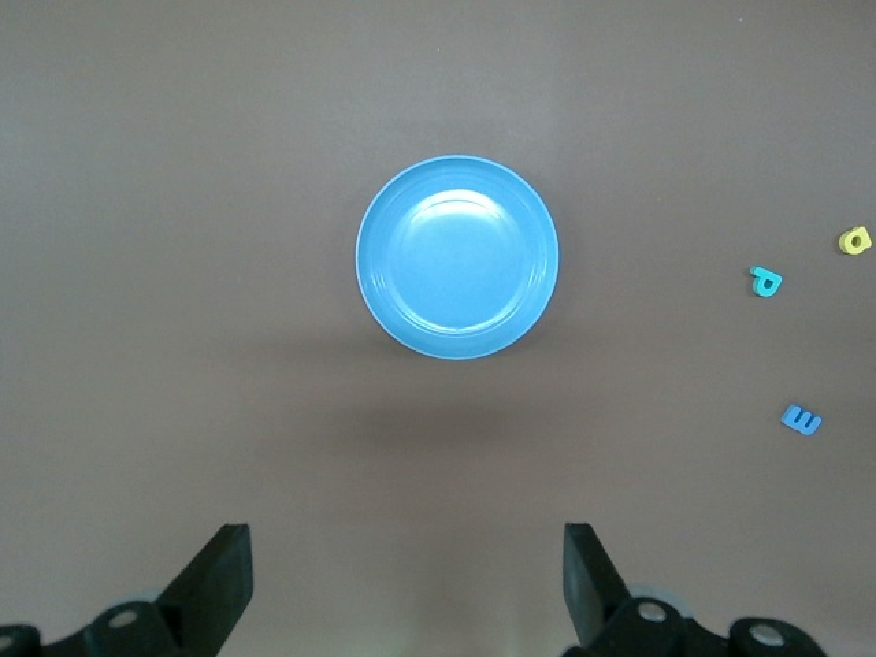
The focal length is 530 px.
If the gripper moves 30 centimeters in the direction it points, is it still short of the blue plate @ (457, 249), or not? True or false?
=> true
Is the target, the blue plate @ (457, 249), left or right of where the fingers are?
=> For the blue plate @ (457, 249), it's right.
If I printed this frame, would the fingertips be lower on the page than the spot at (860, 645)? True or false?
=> False.
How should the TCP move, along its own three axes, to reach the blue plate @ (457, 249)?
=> It's 2.5 centimeters to the right, 11.4 centimeters up and 37.7 centimeters forward in the gripper's frame.
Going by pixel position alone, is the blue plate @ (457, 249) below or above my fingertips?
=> The blue plate @ (457, 249) appears above the fingertips in the image.
